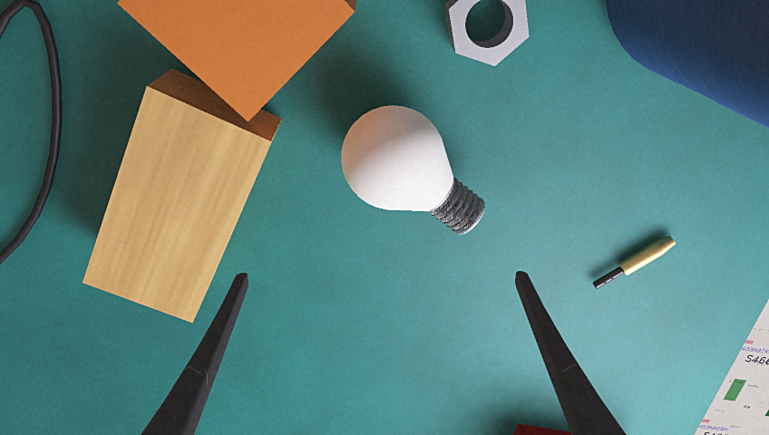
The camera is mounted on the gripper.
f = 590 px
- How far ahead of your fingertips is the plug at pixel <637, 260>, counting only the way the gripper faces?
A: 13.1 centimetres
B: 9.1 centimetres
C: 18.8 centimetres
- B
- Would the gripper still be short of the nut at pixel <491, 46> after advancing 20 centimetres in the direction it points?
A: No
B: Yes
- A
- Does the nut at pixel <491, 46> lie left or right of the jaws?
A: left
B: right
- B
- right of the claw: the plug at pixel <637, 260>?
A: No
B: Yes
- B
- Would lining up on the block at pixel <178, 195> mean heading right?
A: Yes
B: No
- B
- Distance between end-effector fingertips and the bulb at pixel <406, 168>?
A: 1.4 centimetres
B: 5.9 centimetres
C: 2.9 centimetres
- B
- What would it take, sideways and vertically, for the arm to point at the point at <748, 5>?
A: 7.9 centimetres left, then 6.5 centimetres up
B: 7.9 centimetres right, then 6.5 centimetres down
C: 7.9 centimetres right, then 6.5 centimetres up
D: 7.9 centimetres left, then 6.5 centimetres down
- C
